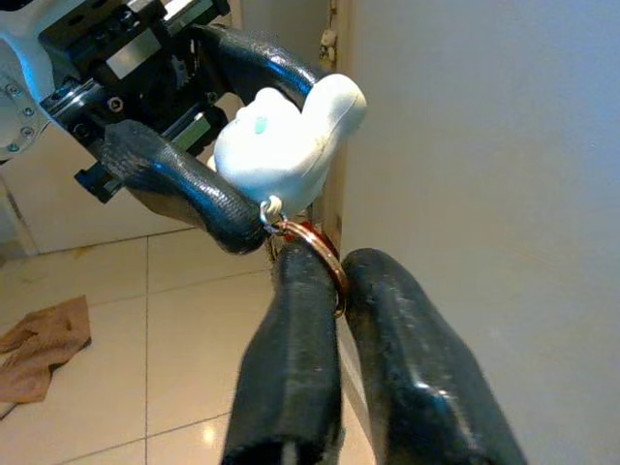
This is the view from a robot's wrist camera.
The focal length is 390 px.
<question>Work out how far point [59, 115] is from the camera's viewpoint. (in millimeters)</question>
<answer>118 millimeters.</answer>
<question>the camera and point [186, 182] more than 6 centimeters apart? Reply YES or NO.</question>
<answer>YES.</answer>
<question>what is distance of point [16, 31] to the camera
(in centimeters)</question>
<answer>12.0 centimeters.</answer>
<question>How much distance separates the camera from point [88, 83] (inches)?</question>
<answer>4.8 inches.</answer>
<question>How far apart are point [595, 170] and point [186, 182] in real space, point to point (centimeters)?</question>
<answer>39.5 centimeters.</answer>
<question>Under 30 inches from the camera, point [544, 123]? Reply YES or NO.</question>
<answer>YES.</answer>
